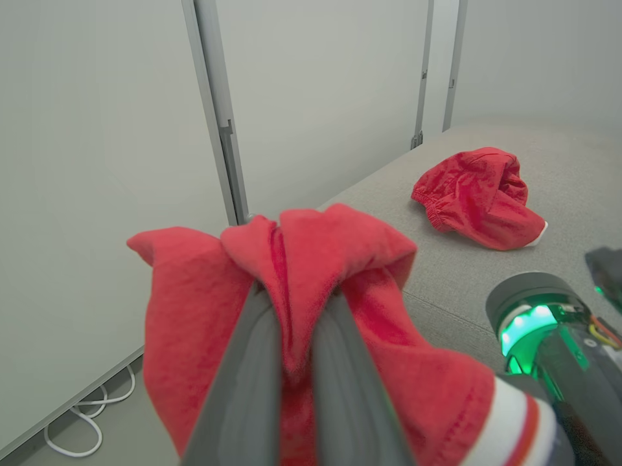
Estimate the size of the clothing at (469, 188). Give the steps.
Actual size ≈ 15.6 cm
Edges: (454, 155), (496, 248)
Apparent size = √((496 - 454)² + (248 - 155)²) = 102 px
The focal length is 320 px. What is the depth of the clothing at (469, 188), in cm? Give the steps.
Distance = focal length × actual size / apparent size = 320 × 15.6 / 102 = 48.9 cm
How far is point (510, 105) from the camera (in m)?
1.191
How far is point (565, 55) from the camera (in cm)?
100.5
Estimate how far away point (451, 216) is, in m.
0.467
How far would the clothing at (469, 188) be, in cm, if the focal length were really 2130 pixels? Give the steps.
Distance = focal length × actual size / apparent size = 2130 × 15.6 / 102 = 325.8 cm
